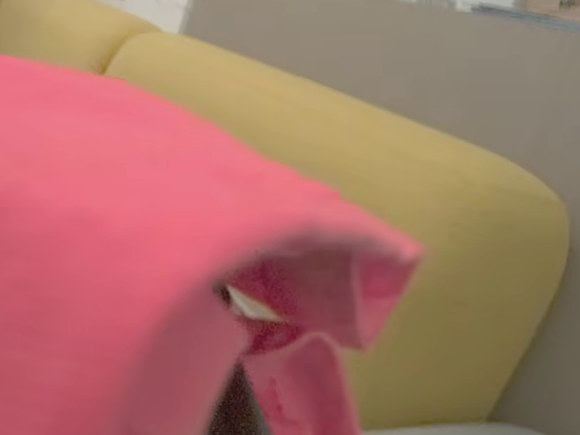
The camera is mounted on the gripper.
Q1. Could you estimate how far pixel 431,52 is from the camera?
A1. 1269 millimeters.

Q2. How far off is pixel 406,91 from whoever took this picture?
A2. 1296 millimeters.

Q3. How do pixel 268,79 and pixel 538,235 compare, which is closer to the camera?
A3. Pixel 538,235.

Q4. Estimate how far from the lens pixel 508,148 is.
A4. 1133 millimeters.

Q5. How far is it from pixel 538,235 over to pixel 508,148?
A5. 223 millimeters.

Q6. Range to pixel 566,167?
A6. 1064 millimeters.

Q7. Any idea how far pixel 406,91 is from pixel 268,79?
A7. 248 millimeters.

